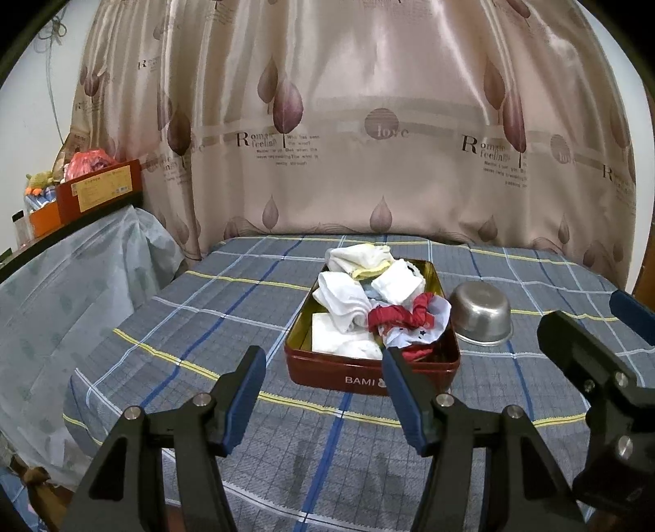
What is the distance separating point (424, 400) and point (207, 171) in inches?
27.15

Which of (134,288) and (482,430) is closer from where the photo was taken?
(482,430)

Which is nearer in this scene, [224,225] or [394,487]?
[394,487]

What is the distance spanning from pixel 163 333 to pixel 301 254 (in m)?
0.331

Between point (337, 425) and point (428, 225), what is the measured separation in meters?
0.504

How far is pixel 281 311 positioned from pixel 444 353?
0.240 meters

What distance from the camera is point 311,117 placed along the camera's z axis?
50.2 centimetres

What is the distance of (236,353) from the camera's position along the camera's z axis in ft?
0.978

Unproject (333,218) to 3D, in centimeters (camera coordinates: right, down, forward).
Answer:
(2.7, -15.8, 61.2)

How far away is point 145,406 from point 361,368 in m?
0.246

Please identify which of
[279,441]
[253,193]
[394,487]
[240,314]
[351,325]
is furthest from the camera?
[253,193]

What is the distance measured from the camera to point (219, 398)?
0.075m

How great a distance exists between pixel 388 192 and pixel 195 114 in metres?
0.525

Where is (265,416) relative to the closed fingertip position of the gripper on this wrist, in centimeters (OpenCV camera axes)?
(-5.6, 9.7, 8.6)

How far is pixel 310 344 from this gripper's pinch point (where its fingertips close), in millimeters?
159

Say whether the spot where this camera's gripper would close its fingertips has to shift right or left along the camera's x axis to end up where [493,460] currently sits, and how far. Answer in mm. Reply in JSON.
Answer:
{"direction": "right", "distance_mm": 54}

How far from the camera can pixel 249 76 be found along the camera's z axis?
481mm

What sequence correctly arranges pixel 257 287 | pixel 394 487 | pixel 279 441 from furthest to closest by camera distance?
pixel 257 287 → pixel 279 441 → pixel 394 487

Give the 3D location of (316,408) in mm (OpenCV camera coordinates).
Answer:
(-7, 124, 225)

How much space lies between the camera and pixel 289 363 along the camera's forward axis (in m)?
0.245

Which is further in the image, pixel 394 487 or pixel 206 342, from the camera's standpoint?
pixel 206 342

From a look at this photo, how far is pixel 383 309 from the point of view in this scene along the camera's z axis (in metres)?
0.258

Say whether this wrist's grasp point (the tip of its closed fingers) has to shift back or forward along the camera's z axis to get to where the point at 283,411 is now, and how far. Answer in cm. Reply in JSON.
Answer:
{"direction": "forward", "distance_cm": 9.2}

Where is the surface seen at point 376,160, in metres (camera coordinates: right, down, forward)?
(0.124, -0.280, 0.524)

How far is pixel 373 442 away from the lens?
187mm

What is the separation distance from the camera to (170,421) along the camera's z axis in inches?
2.54

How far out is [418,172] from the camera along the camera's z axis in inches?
20.18
